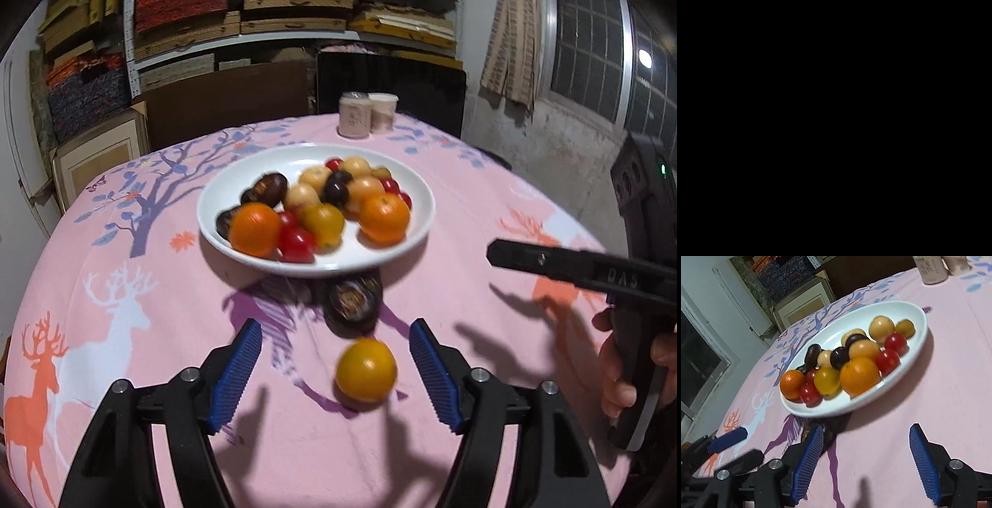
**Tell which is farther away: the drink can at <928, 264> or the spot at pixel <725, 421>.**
spot at pixel <725, 421>

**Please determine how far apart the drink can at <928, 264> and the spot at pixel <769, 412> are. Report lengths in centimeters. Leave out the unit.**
46.5

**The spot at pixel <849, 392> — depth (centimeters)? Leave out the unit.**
21.3

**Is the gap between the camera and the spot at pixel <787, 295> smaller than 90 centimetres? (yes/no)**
No

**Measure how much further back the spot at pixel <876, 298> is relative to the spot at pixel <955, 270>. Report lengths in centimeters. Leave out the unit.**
14.1

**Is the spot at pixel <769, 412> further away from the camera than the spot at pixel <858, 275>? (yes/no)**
No

